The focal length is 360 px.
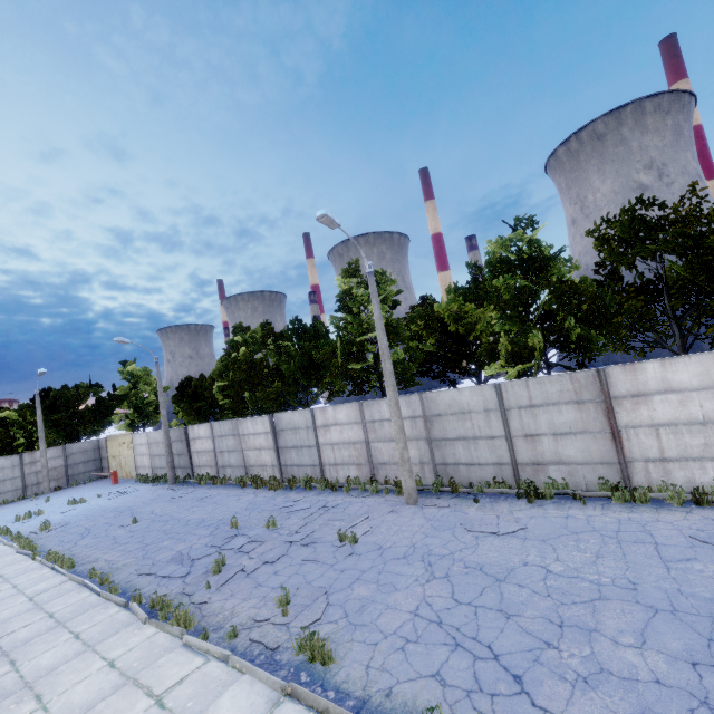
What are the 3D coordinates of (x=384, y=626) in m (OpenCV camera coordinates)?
(0.51, 5.01, 6.64)

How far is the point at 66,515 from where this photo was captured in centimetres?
2053

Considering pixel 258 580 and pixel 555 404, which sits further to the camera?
pixel 555 404

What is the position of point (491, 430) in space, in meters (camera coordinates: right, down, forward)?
(4.76, 2.59, 12.63)

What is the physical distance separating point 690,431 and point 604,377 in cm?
237

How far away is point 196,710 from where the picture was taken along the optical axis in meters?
5.50

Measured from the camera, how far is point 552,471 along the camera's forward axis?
11.6 m

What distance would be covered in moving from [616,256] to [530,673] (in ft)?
46.2

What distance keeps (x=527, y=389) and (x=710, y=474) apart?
4852mm

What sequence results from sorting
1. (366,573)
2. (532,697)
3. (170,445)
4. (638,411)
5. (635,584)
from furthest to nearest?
(170,445)
(638,411)
(366,573)
(635,584)
(532,697)

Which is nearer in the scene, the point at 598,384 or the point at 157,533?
the point at 598,384

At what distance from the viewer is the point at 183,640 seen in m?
7.16

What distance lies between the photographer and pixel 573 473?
11.3 m

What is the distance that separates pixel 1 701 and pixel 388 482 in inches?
462

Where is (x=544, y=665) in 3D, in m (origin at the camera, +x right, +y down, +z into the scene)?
(2.74, 4.50, 5.21)

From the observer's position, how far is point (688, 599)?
5.98m

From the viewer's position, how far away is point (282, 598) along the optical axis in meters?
7.83

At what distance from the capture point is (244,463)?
2109cm

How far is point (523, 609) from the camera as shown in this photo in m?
6.43

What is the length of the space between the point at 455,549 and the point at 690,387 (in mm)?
7649

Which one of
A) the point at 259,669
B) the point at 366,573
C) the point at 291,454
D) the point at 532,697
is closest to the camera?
the point at 532,697

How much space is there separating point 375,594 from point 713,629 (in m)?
5.56

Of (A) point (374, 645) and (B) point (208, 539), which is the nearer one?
(A) point (374, 645)
